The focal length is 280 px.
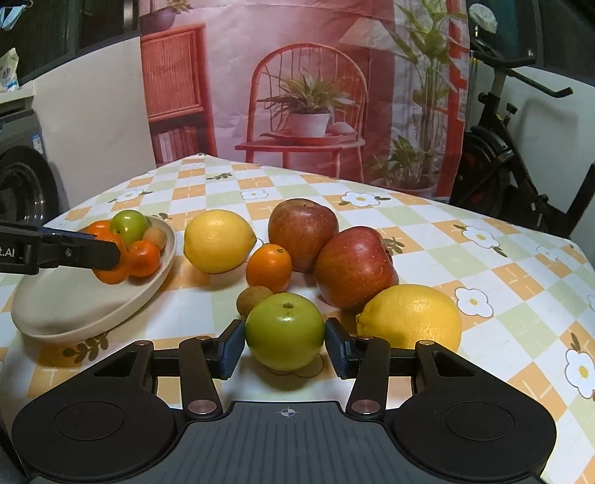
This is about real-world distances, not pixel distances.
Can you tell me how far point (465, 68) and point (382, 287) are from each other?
1.24 meters

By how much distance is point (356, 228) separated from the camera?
0.635 feet

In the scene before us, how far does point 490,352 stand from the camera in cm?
15.8

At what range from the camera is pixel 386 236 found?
0.980 feet

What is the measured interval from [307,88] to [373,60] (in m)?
0.27

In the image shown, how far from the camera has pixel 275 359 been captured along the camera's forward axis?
0.423 feet

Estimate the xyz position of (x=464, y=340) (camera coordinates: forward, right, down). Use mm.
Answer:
(171, 135, 60)

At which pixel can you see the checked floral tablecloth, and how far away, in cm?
(427, 231), 30.8 cm

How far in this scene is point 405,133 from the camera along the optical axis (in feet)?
3.04

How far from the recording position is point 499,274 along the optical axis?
0.23 meters

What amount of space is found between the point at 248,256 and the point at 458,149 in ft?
3.88

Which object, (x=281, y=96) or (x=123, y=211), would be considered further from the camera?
(x=281, y=96)

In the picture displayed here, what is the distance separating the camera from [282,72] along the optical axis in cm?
73.1

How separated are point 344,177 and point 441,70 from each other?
632 millimetres

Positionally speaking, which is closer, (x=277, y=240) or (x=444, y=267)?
(x=277, y=240)

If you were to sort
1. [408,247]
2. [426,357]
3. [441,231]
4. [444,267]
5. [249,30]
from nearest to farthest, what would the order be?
1. [426,357]
2. [444,267]
3. [408,247]
4. [441,231]
5. [249,30]

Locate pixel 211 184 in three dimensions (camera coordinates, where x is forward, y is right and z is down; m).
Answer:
(0.452, -0.128, -0.131)

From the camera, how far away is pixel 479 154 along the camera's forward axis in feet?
3.12
